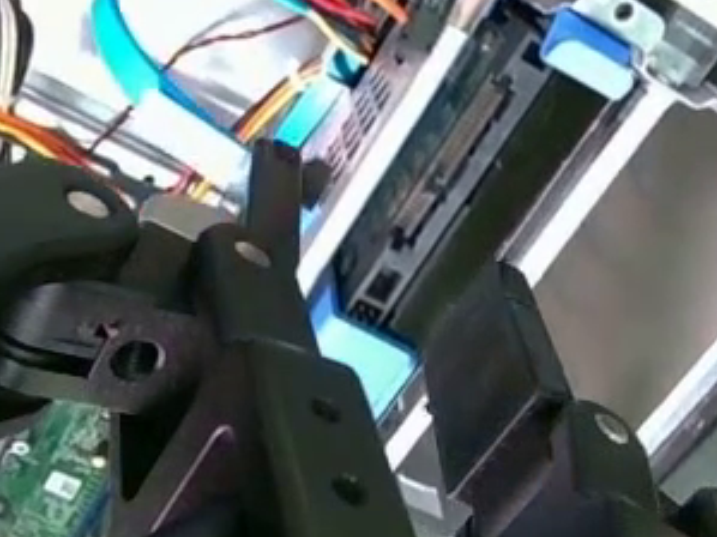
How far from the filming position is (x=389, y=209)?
19.7 cm

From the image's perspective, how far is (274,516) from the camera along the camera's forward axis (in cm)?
7.7

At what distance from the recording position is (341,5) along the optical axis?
0.22m

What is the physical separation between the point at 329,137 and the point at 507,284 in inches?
3.85

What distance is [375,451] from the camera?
0.293ft

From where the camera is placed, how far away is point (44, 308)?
0.10m

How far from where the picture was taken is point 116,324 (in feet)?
0.36

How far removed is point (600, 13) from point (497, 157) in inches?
1.28

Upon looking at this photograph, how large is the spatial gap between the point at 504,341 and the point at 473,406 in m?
0.01

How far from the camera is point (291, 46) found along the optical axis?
0.33 metres

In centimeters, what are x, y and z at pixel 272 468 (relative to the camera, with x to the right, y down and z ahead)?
(-0.8, 1.7, 8.1)

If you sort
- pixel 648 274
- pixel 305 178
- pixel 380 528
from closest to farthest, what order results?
pixel 380 528
pixel 305 178
pixel 648 274

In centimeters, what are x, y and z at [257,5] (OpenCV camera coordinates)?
(-3.4, -8.7, 31.9)

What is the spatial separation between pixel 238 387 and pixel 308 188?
135 mm

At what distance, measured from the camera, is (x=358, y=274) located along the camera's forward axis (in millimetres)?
199

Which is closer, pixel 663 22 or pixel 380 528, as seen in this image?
pixel 380 528

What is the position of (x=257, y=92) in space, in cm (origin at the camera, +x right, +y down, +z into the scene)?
(-3.6, -6.2, 33.5)

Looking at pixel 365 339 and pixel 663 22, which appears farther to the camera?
pixel 365 339

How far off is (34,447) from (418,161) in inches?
9.83

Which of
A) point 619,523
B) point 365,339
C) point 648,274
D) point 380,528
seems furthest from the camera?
point 648,274

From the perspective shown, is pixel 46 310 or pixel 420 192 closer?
pixel 46 310

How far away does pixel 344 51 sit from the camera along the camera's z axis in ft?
0.76
